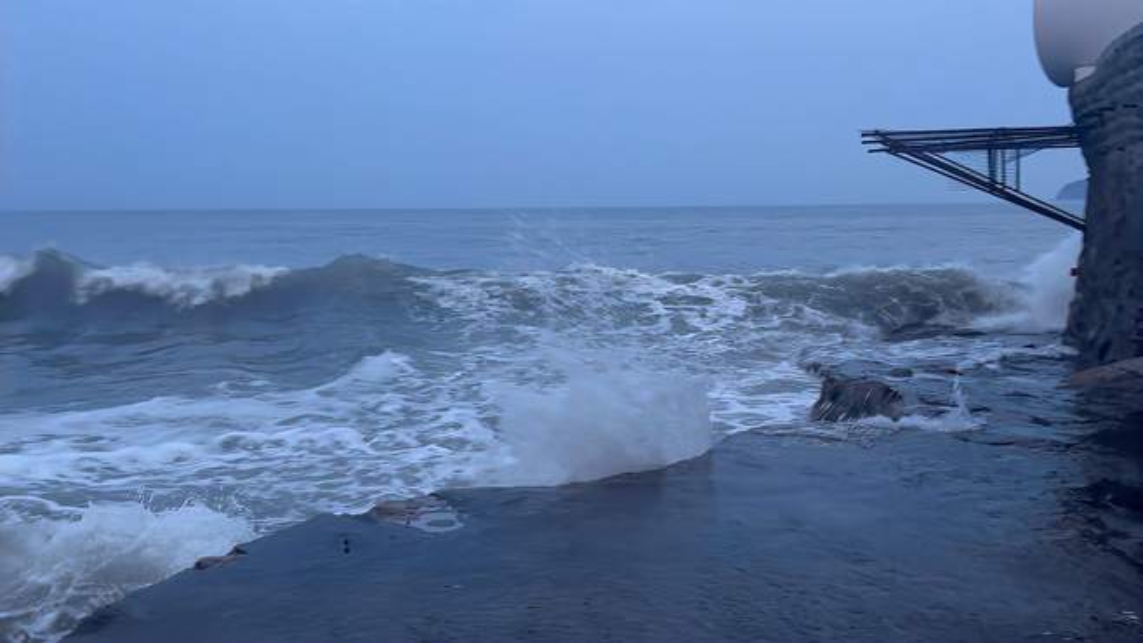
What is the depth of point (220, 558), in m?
5.469
